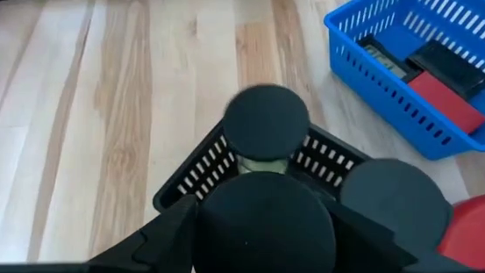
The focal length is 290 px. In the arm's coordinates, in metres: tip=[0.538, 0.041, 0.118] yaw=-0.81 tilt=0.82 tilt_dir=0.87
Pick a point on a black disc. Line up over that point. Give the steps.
Black disc: pixel (266, 237)
Spot straight below the gripper: (258, 208)
Offset right in the picture ≈ 0.002 m
Offset up in the picture ≈ -0.016 m
Picture right, in the arm's axes = (cos(yaw), sin(yaw)) = (cos(-0.81), sin(-0.81)) = (0.689, -0.724)
Picture up, in the arm's axes = (-sin(yaw), cos(yaw)) = (0.724, 0.689)
Move = offset right · picture right + offset up · picture up = 0.002 · (0.689, -0.724) + (-0.016) · (0.724, 0.689) = (-0.010, -0.012) m
New position = tip + move = (0.538, 0.041) + (-0.010, -0.012) = (0.528, 0.029) m
Distance to move = √((-0.010)² + (-0.012)²) = 0.016 m
Lined up to begin with (within 0.02 m)? 0.016 < 0.02, so yes
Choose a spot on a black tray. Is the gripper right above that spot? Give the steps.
Black tray: pixel (203, 167)
Spot straight below the gripper: (258, 208)
Offset right in the picture ≈ -0.040 m
Offset up in the picture ≈ 0.056 m
Picture right, in the arm's axes = (cos(yaw), sin(yaw)) = (cos(-0.81), sin(-0.81)) = (0.689, -0.724)
Picture up, in the arm's axes = (-sin(yaw), cos(yaw)) = (0.724, 0.689)
Move = offset right · picture right + offset up · picture up = -0.040 · (0.689, -0.724) + 0.056 · (0.724, 0.689) = (0.013, 0.068) m
New position = tip + move = (0.538, 0.041) + (0.013, 0.068) = (0.551, 0.109) m
Distance to move = √(0.013² + 0.068²) = 0.069 m
Lined up (within 0.02 m)? 0.069 ≥ 0.02, so no
